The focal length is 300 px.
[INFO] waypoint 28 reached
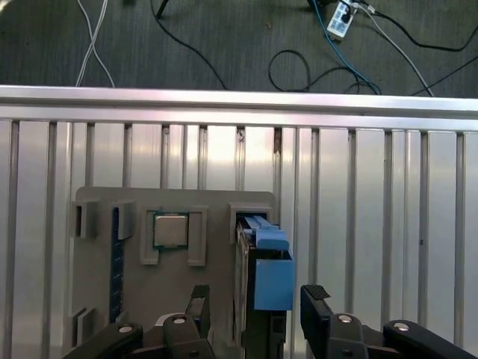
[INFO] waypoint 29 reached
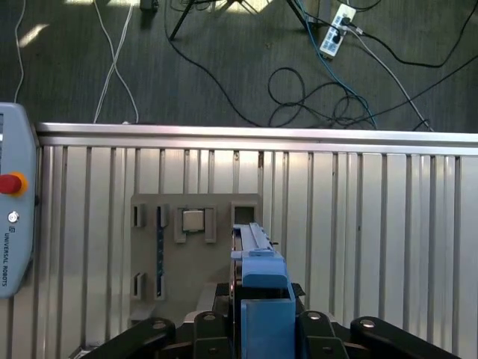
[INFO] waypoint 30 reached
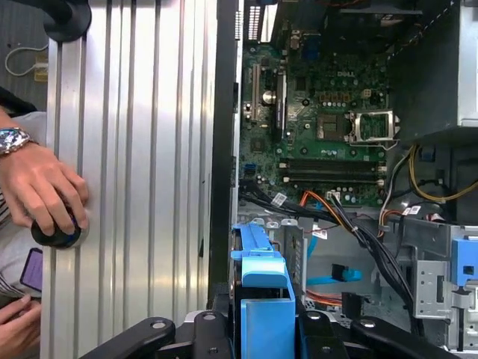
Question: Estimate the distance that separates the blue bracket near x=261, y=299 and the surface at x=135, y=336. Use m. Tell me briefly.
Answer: About 0.047 m.

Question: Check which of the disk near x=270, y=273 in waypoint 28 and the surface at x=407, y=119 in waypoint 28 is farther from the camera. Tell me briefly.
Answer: the surface at x=407, y=119 in waypoint 28

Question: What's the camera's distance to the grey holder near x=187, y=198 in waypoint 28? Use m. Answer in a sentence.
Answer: Its depth is about 0.305 m.

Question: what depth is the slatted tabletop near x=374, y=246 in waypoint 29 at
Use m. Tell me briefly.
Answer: About 0.476 m from the camera.

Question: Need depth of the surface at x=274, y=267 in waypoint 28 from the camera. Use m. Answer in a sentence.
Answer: The camera is 0.155 m from the surface at x=274, y=267 in waypoint 28.

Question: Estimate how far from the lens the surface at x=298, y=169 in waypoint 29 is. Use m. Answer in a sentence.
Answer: Its depth is about 0.480 m.

